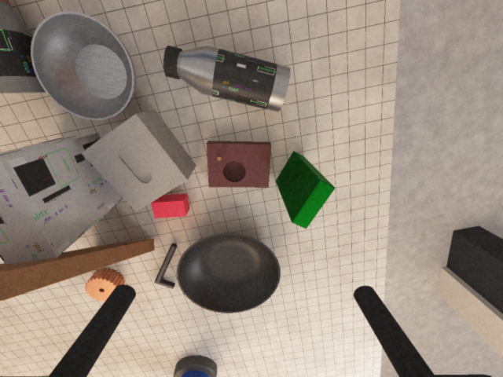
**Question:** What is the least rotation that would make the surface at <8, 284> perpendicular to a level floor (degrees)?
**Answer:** 1 deg

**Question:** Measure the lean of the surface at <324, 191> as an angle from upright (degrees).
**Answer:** 90 deg

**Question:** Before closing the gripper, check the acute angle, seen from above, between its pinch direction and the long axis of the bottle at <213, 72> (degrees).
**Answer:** 12 deg

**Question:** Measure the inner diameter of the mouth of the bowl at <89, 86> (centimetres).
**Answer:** 10 cm

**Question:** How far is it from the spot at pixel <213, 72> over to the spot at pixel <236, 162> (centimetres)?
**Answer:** 12 cm

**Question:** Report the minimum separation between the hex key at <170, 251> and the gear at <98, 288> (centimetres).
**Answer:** 5 cm

